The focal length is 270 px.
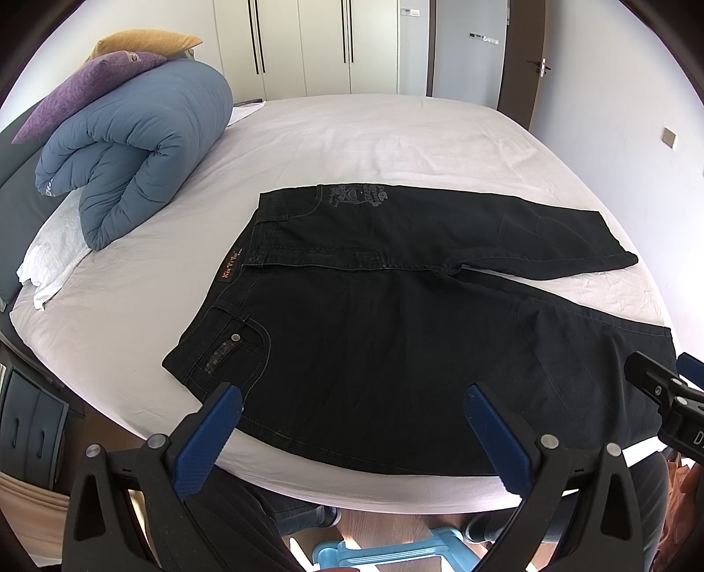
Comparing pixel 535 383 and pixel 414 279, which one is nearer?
pixel 535 383

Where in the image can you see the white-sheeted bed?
[396,132]

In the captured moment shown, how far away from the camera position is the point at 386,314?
29.3 cm

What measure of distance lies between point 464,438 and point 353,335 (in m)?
0.153

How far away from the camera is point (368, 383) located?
0.812 feet

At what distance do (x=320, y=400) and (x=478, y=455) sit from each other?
0.522 ft

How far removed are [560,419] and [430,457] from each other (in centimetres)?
15.1

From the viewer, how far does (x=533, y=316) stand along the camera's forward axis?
0.276 m

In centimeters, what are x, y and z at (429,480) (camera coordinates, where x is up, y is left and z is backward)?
(-16.2, -7.5, -19.9)

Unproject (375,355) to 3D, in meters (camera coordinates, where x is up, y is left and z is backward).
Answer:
(-0.054, -0.028, -0.265)

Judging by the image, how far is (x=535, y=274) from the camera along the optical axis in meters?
0.315

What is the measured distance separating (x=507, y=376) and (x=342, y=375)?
17.1 centimetres

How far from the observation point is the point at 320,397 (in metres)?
0.242

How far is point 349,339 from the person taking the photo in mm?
278

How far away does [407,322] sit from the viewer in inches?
11.22

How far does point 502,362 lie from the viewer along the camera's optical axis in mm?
248
